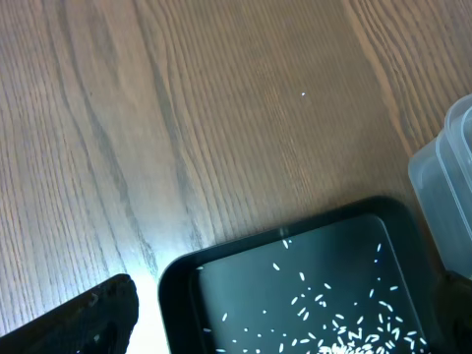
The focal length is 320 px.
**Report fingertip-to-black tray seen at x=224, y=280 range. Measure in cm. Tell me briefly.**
roughly 17.5 centimeters

